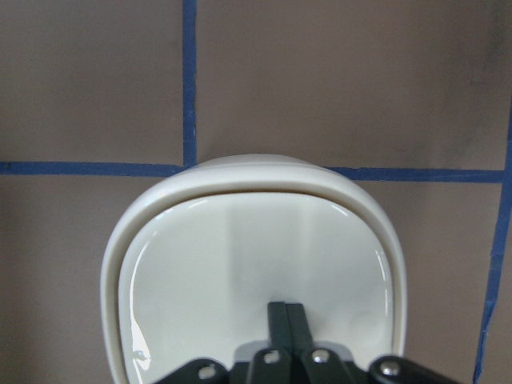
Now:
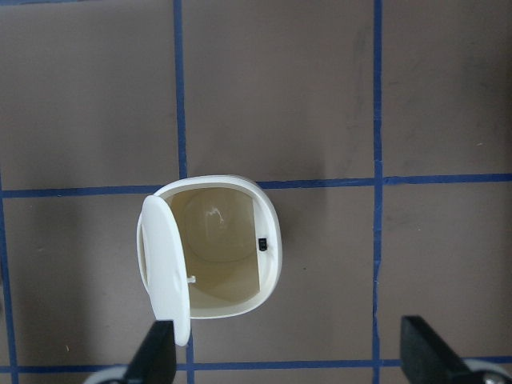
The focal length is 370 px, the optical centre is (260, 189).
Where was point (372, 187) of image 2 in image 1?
[499, 185]
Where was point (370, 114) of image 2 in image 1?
[511, 62]
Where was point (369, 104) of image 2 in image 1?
[511, 46]
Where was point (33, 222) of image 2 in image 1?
out of view
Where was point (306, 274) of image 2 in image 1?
hidden
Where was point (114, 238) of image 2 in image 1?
[72, 245]
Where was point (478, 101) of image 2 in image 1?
out of view
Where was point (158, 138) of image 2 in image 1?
[150, 83]
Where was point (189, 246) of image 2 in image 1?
hidden
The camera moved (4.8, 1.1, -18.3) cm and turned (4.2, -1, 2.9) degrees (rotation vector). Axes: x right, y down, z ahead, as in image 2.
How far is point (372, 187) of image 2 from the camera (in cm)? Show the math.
Match in image 1: (499, 185)
Lens distortion: small
Without the rotation = (499, 185) rotated by (-4.2, 1, -2.9) degrees = (509, 200)
Disparity in x = 509 - 372 = 137 px
Pixels from centre = 509 - 260 = 249 px
Depth = (focal length · move right - pixels from centre · move ahead) / disparity = (370 · 4.8 - 249 · (-18.3)) / 137 = (1776 - (-4556.7)) / 137 = 6332.7 / 137 = 46.2 cm
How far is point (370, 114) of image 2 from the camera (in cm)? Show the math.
Match in image 1: (511, 62)
Lens distortion: small
Without the rotation = (511, 62) rotated by (-4.2, 1, -2.9) degrees = (508, 78)
Disparity in x = 508 - 370 = 138 px
Pixels from centre = 508 - 260 = 248 px
Depth = (focal length · move right - pixels from centre · move ahead) / disparity = (370 · 4.8 - 248 · (-18.3)) / 138 = (1776 - (-4538.4)) / 138 = 6314.4 / 138 = 45.8 cm
